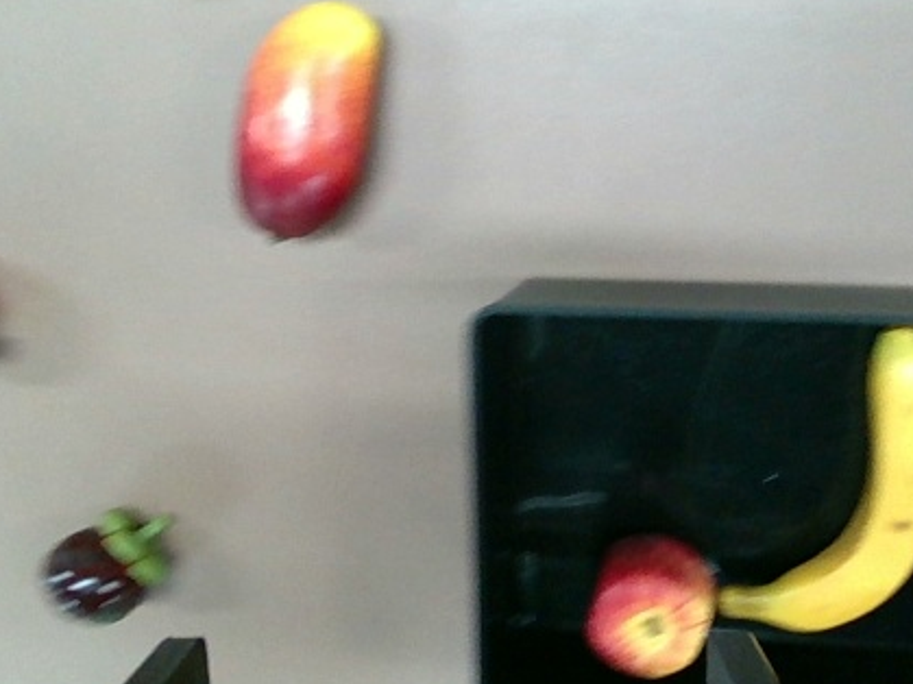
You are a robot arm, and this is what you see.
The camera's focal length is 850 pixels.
After rotating the frame by 180°, which direction from the oval red-yellow fruit at pixel (x=314, y=72), left or right, would you look to find the banana?
Left.
Turn the image a quarter turn anticlockwise: which of the banana or the oval red-yellow fruit at pixel (x=314, y=72) is then nearer the left-hand edge?
The oval red-yellow fruit.
Interpolating halfway from the banana toward the oval red-yellow fruit at pixel (x=314, y=72), is the new point to the right or left of where you started?
Left.
